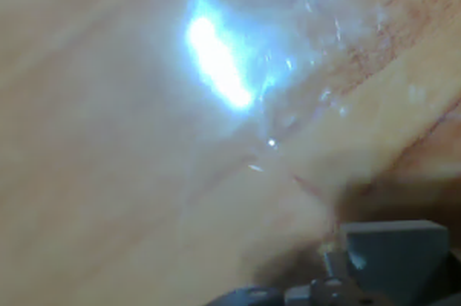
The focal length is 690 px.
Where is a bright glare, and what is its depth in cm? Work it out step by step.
Position in the image: (213, 52)
Opposite edges: (194, 18), (240, 108)
Apparent size = sqrt((240 - 194)**2 + (108 - 18)**2) = 101 px
Physical size ~ 5.0 cm
Depth = focal length * physical size / apparent size = 690 * 5.0 / 101 = 34.2 cm
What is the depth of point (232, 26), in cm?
34.1
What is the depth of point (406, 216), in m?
0.341
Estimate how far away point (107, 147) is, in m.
0.342
